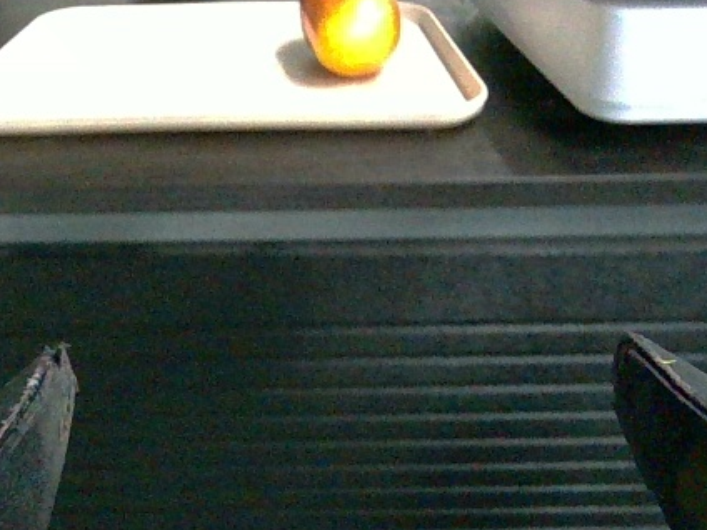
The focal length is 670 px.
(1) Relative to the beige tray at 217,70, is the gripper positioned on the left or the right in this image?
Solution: right
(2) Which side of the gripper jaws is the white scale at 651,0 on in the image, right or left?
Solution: right
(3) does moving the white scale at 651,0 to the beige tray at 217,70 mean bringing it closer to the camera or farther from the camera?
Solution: farther
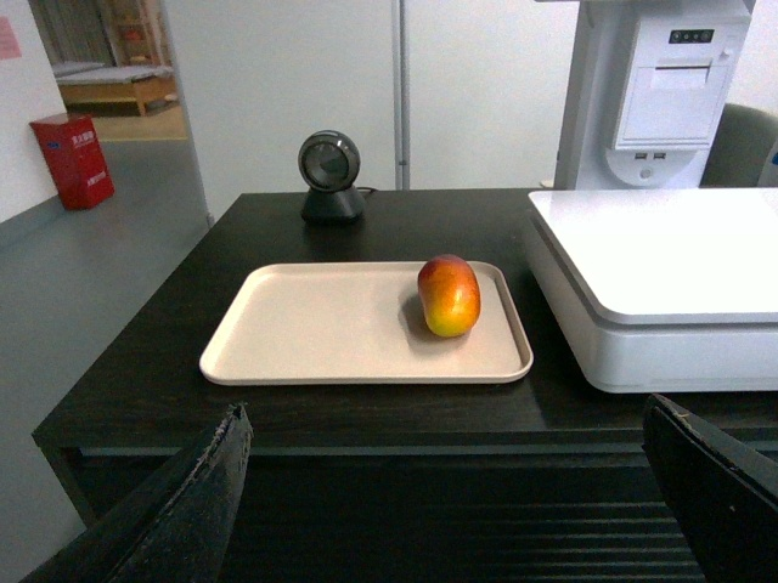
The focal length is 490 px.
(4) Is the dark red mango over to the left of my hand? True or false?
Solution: false
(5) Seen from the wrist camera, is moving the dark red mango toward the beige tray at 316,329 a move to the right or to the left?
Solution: left
